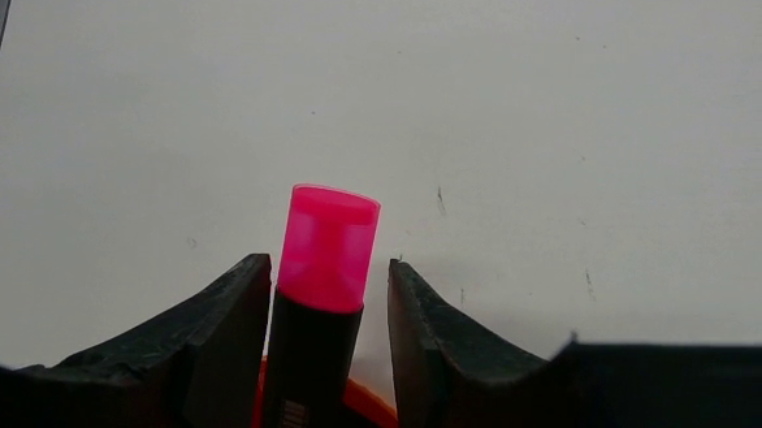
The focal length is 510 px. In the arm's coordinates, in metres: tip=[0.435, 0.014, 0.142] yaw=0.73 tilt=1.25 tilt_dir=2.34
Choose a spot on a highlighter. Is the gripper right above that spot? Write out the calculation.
Highlighter: at (333, 223)
Spot straight below the gripper: (325, 271)
Offset right in the image ≈ 0.004 m
Offset up in the image ≈ 0.009 m
Image right, in the arm's axes = (cos(yaw), sin(yaw)) = (cos(0.73), sin(0.73)) = (0.745, 0.667)
Image up, in the arm's axes = (-sin(yaw), cos(yaw)) = (-0.667, 0.745)
Move = offset right × image right + offset up × image up = 0.004 × (0.745, 0.667) + 0.009 × (-0.667, 0.745) = (-0.003, 0.009) m
Target = tip + move = (0.435, 0.014) + (-0.003, 0.009) = (0.432, 0.023) m
Length of the move = √((-0.003)² + 0.009²) = 0.009 m
Lined up (within 0.02 m)? 0.009 < 0.02, so yes
